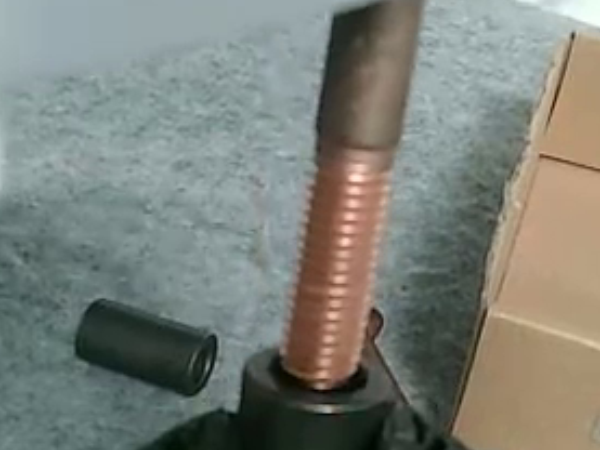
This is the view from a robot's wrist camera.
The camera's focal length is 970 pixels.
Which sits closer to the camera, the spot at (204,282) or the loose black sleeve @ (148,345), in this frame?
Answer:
The loose black sleeve @ (148,345).
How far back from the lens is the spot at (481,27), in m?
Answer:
Approximately 0.443 meters.
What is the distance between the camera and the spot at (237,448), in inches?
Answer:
Approximately 4.7 inches.
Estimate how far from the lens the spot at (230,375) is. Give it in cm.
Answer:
Approximately 26.8 centimeters.
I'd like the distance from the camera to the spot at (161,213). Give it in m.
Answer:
Approximately 0.320 meters.
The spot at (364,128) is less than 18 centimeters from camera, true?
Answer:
Yes.
